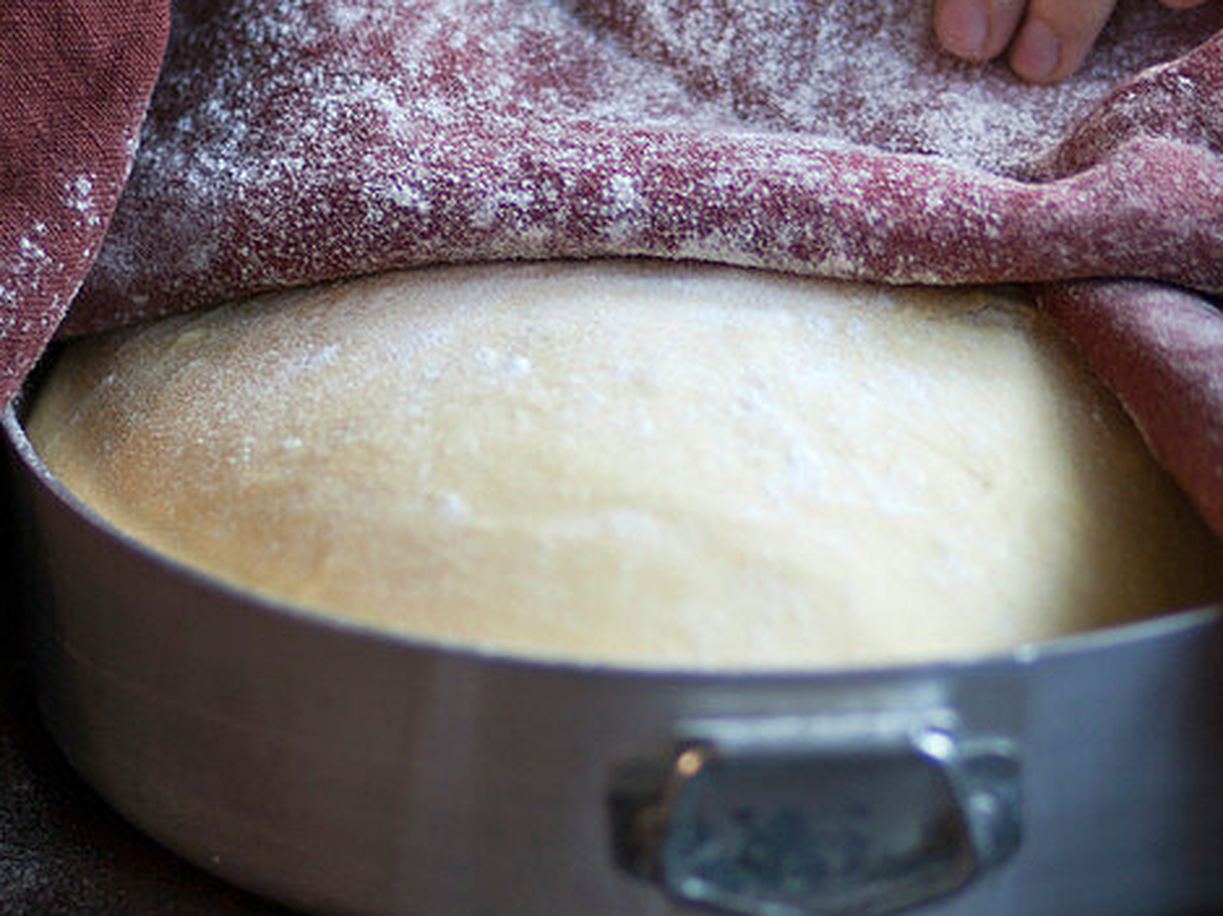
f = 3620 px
Q: So how long's the raw dough at (640,468)?
A: I'd guess 228 mm.
Q: Work out how far the raw dough at (640,468) is from the round cake pan at (671,781).
A: Close to 67 mm.
